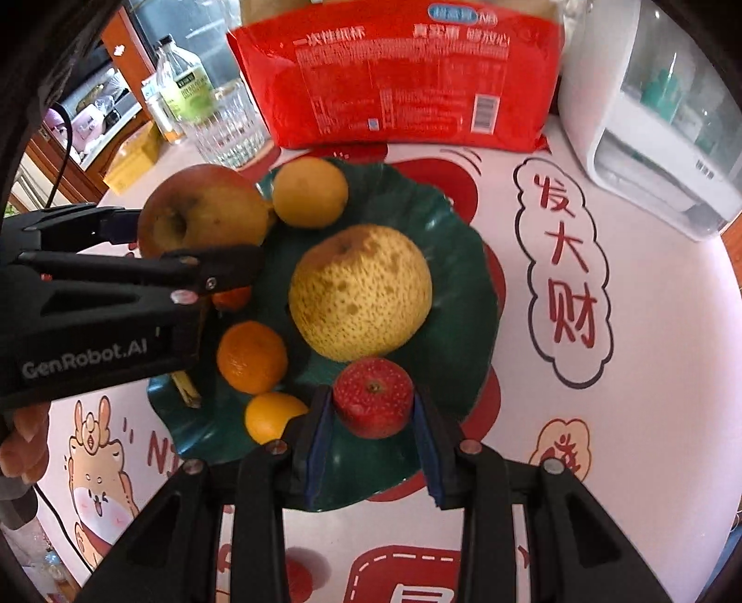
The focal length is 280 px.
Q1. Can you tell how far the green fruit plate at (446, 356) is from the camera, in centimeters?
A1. 13.8 centimeters.

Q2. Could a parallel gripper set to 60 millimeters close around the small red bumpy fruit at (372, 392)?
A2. Yes.

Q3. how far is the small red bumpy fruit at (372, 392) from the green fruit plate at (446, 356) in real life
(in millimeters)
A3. 50 millimeters.

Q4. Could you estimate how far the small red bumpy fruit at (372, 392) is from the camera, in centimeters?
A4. 10.7 centimeters.

